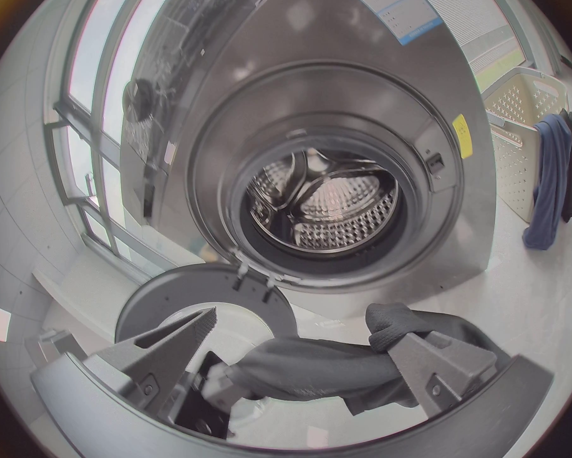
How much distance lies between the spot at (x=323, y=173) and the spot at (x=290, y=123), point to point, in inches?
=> 14.0in
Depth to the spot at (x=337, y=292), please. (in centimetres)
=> 40.8cm
